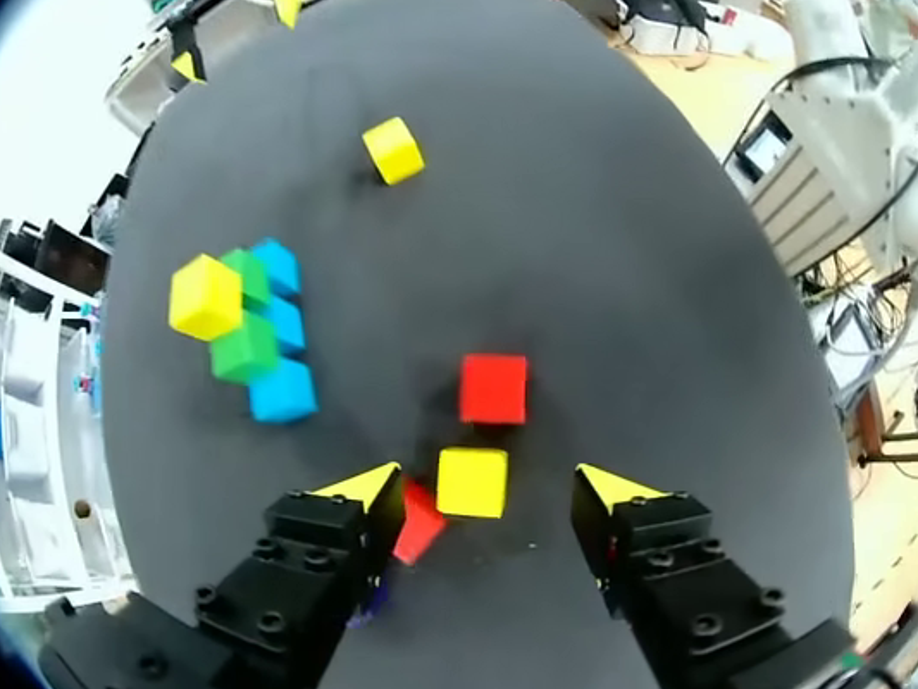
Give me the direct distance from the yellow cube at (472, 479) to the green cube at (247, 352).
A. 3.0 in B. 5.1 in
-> B.
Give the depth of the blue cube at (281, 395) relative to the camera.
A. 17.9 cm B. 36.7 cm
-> A.
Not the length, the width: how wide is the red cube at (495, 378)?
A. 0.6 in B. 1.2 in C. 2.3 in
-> B.
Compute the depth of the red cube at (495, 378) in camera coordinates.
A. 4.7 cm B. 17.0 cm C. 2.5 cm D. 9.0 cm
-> B.
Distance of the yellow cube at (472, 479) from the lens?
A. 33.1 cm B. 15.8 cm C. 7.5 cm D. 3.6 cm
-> B.
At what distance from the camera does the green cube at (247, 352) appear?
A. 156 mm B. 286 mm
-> A.
